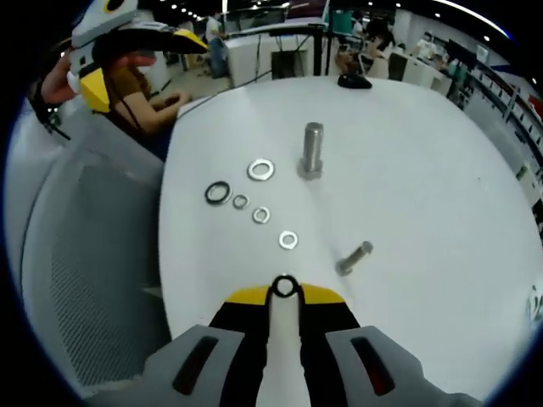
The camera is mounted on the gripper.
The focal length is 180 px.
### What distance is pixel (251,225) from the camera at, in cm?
Estimated at 18.7 cm.

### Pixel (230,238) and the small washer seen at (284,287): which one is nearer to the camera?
The nearer one is the small washer seen at (284,287).

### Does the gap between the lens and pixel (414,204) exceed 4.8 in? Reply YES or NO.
YES.

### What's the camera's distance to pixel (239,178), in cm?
Its depth is about 22.3 cm.

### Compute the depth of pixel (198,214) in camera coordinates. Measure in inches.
Maybe 7.8 in.

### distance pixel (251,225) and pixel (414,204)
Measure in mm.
My estimate is 207 mm.

